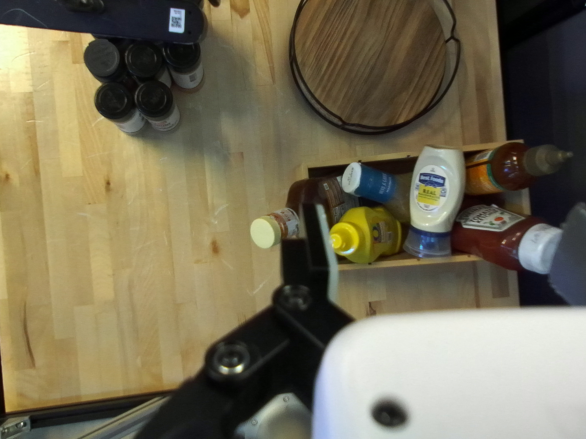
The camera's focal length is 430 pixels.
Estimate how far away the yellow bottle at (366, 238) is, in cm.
53.8
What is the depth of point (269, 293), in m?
0.627
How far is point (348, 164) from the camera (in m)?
0.570
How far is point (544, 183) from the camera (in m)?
0.802
